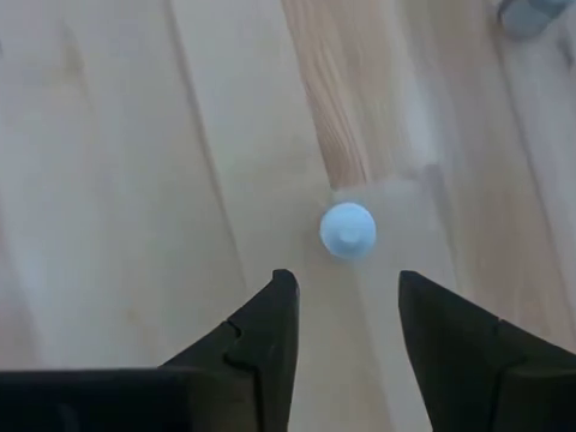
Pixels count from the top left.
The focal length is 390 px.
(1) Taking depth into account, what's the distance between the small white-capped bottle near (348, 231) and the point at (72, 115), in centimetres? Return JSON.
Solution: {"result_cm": 12.4}
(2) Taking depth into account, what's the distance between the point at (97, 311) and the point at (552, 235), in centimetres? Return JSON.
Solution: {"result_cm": 18.6}
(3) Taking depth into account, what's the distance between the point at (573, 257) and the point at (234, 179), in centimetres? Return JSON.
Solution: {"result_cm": 13.7}
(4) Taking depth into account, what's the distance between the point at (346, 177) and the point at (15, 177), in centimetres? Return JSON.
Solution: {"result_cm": 13.9}
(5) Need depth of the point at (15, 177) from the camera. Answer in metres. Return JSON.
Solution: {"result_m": 0.170}
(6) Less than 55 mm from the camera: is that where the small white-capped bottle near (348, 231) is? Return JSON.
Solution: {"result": false}
